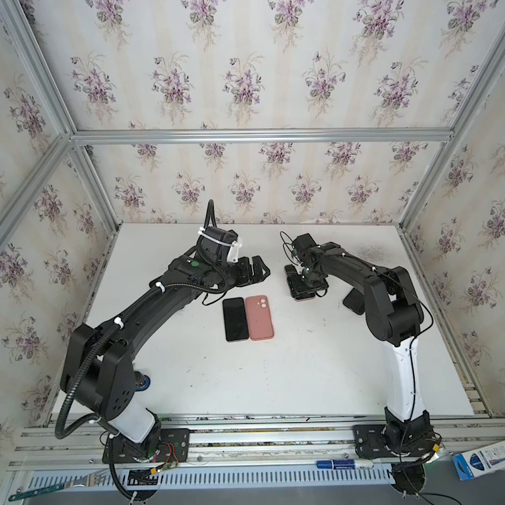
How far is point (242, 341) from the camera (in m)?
0.92
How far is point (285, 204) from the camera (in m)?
1.22
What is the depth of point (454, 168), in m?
1.02
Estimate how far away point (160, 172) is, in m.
1.14
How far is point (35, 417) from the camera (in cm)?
80.5
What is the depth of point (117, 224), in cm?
124.8
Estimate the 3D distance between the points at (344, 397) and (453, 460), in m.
0.27
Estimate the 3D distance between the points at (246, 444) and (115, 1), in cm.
115.1
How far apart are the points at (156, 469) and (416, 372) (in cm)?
60.8
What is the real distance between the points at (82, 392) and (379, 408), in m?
0.72
